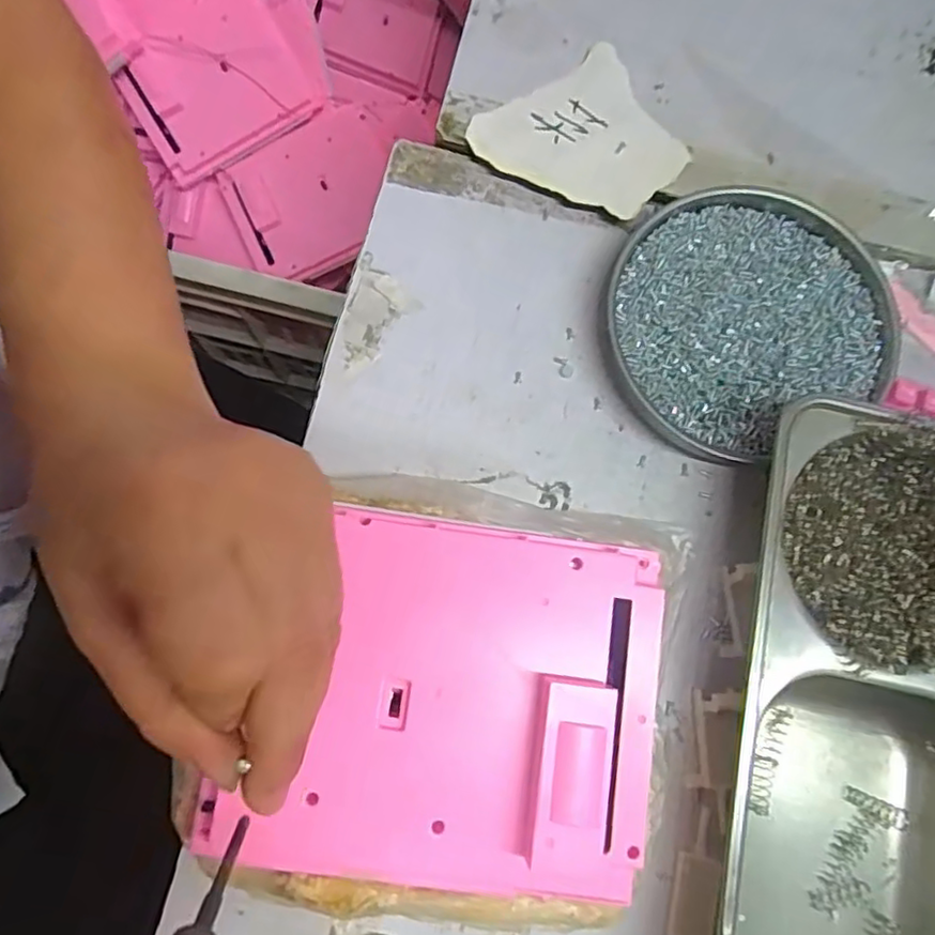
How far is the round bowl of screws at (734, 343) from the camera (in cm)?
33.1
